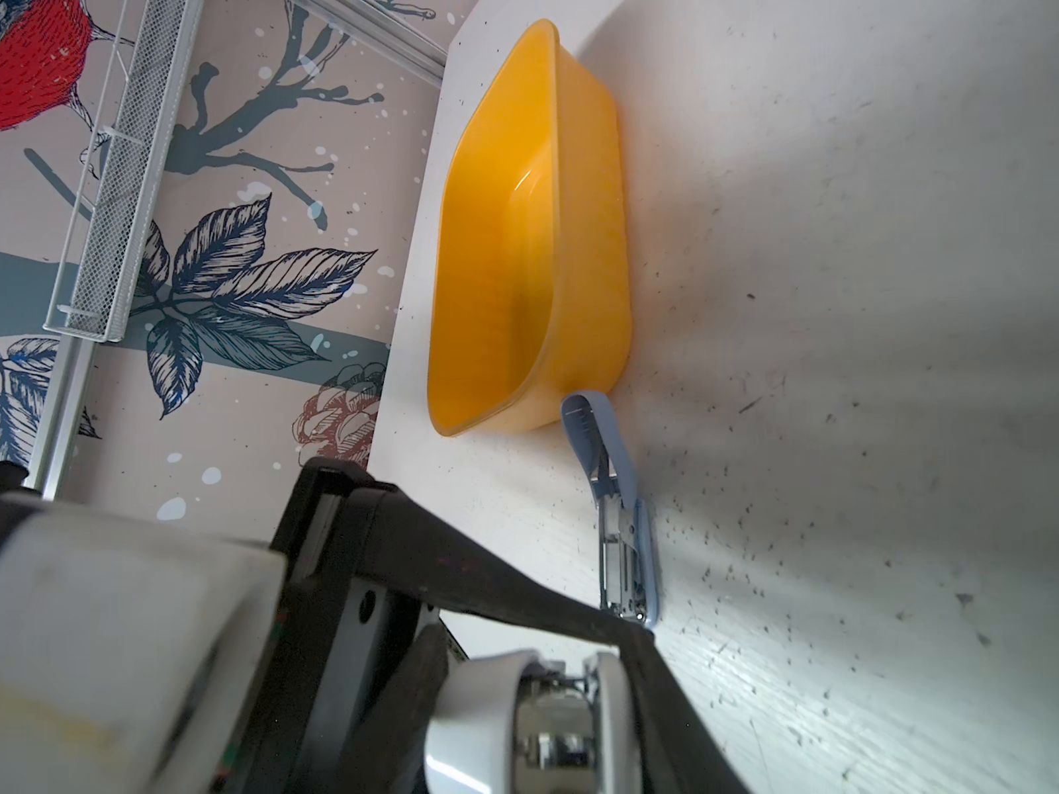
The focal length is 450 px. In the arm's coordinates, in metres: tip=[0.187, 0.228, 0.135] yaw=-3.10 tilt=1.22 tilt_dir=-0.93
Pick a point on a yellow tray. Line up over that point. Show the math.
Yellow tray: pixel (532, 307)
Going straight down, the gripper lands at: (820, 625)
Offset right in the image ≈ -0.160 m
Offset up in the image ≈ 0.207 m
Image right, in the arm's axes = (cos(yaw), sin(yaw)) = (cos(-3.10), sin(-3.10)) = (-0.999, -0.042)
Image up, in the arm's axes = (-sin(yaw), cos(yaw)) = (0.042, -0.999)
Move = offset right × image right + offset up × image up = -0.160 × (-0.999, -0.042) + 0.207 × (0.042, -0.999) = (0.169, -0.200) m
Target = tip + move = (0.187, 0.228) + (0.169, -0.200) = (0.356, 0.028) m
Length of the move = √(0.169² + (-0.200)²) = 0.262 m
Already lined up (within 0.02 m)? 0.262 ≥ 0.02, so no
